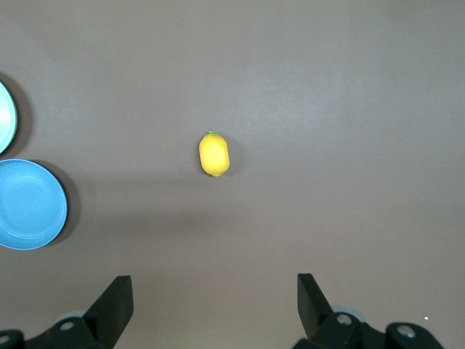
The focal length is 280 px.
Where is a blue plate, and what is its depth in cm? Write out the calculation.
Position in the image: (33, 198)
Opposite edges: (33, 162), (33, 248)
Size in pixels = 248 − 162 = 86 px
True size ≈ 18.9 cm
Distance = focal length × true size / size in pixels = 280 × 18.9 / 86 = 61.5 cm
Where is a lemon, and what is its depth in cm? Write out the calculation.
Position in the image: (213, 145)
Opposite edges: (210, 130), (217, 176)
Size in pixels = √((217 − 210)² + (176 − 130)²) = 47 px
True size ≈ 9.3 cm
Distance = focal length × true size / size in pixels = 280 × 9.3 / 47 = 55.4 cm
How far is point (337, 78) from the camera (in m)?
0.58
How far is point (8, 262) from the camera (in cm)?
63.7
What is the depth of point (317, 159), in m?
0.60
